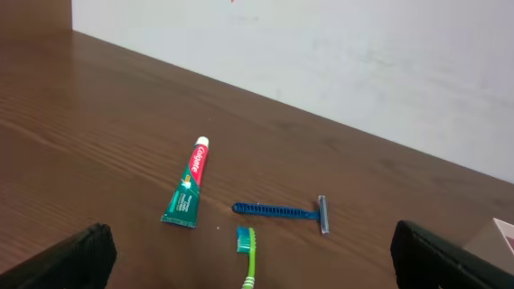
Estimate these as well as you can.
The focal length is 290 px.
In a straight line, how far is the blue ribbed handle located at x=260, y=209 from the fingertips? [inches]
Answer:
It's 9.8 in.
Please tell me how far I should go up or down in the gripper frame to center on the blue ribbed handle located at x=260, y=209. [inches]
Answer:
The gripper should go 6.1 in down.
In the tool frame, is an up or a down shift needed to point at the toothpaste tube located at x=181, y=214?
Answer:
Move down.
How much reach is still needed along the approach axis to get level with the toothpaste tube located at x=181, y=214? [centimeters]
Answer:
Roughly 15.9 cm ahead of the tips.
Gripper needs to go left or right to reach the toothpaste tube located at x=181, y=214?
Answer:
Looks like left.
